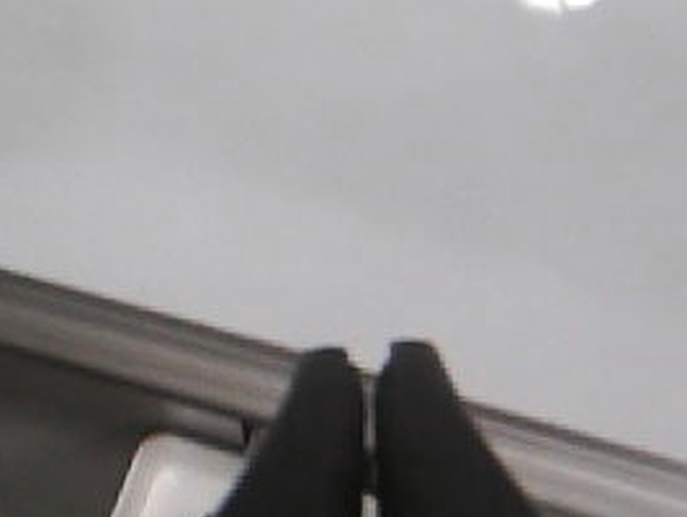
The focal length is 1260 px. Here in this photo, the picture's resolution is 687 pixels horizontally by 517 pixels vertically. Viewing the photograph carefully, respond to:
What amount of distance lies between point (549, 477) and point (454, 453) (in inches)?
8.28

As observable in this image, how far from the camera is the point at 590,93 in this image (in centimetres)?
27.4

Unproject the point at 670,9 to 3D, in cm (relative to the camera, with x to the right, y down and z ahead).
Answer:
(7.0, -5.3, 26.5)

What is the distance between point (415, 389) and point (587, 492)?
20.3 centimetres

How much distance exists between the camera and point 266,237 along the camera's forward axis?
0.302 metres

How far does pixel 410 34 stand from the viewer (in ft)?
0.920

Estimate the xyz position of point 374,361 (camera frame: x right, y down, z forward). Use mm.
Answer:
(3, 9, 108)

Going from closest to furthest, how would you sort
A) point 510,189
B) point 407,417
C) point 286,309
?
point 407,417
point 510,189
point 286,309

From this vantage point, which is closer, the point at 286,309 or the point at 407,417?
the point at 407,417

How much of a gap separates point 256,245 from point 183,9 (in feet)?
0.193

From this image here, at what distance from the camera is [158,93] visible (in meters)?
0.299

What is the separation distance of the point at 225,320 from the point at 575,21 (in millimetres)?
111

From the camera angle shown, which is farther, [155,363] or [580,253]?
[155,363]

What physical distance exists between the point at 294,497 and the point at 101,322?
0.235 meters

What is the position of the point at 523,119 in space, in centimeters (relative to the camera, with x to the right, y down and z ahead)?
(4.0, -3.1, 27.9)

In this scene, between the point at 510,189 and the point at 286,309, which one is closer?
the point at 510,189

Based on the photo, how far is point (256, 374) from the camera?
0.308 metres

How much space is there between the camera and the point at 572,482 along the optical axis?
0.968 feet

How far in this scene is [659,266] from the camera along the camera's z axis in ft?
0.922

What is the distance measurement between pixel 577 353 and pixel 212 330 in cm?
8.8

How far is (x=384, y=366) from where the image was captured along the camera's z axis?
10.7cm

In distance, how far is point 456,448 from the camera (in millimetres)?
93

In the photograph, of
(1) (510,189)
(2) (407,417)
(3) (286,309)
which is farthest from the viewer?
(3) (286,309)
